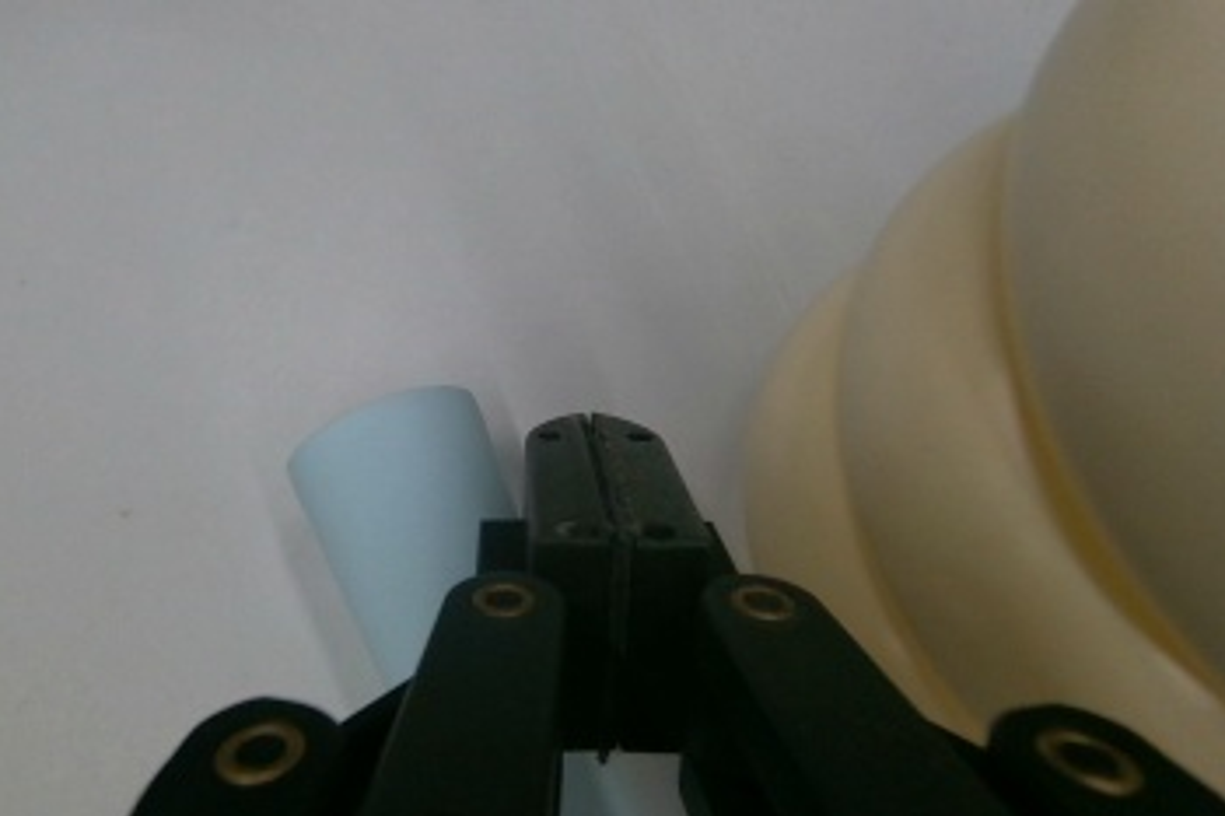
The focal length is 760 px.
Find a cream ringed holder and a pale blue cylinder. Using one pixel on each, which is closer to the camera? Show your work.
Cream ringed holder: at (1030, 436), depth ≈ 6.8 cm
Pale blue cylinder: at (407, 509), depth ≈ 10.6 cm
Compare the depths: 6.8 < 10.6
Answer: cream ringed holder
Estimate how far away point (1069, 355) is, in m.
0.060
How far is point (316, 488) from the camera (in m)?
0.112
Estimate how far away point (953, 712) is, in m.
0.078
